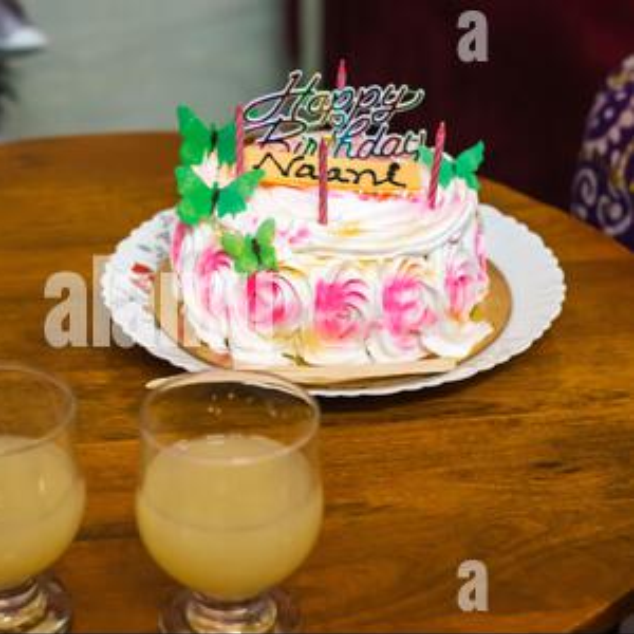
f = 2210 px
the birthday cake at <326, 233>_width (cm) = 18.2
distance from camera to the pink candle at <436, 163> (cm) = 127.3
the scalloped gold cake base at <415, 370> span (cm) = 19.7
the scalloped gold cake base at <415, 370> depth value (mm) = 1222
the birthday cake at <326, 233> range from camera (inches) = 48.7
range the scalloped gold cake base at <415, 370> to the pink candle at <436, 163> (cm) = 13.0
